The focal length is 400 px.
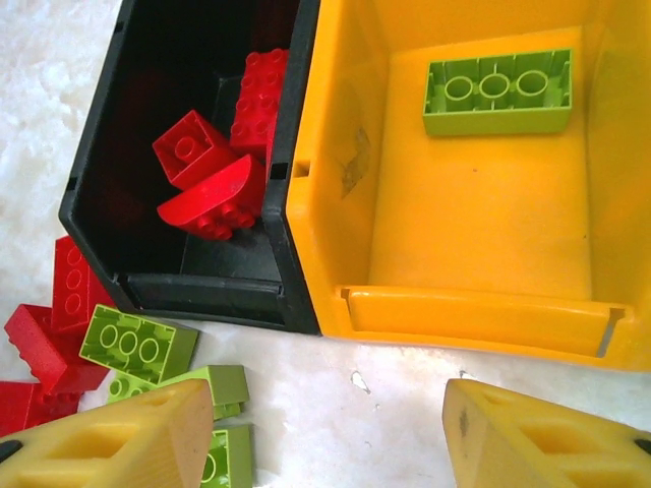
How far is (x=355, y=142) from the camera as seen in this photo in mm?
179

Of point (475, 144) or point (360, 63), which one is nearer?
point (360, 63)

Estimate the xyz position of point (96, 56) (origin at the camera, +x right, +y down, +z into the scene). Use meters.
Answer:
(-0.202, -0.169, 0.348)

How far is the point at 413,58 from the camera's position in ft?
0.76

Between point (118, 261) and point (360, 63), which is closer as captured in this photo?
point (360, 63)

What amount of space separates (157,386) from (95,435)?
0.15m

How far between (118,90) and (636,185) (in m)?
0.23

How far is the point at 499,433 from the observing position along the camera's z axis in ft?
0.21

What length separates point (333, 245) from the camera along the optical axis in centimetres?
15.8

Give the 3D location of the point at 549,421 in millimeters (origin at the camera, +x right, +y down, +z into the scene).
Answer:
(40, 31, 70)

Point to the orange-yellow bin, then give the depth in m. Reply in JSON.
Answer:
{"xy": [478, 311], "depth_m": 0.146}

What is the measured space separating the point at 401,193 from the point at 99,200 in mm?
153

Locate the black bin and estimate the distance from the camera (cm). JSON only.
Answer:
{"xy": [203, 296], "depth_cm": 19.5}

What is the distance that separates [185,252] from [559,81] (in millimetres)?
224

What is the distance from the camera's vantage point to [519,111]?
17.8 centimetres

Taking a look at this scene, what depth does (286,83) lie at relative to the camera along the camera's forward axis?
0.523ft

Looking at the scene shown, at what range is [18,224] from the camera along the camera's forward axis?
1.060 ft

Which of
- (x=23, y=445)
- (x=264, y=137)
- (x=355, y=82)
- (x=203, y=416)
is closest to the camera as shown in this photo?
(x=23, y=445)

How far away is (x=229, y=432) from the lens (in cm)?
18.9
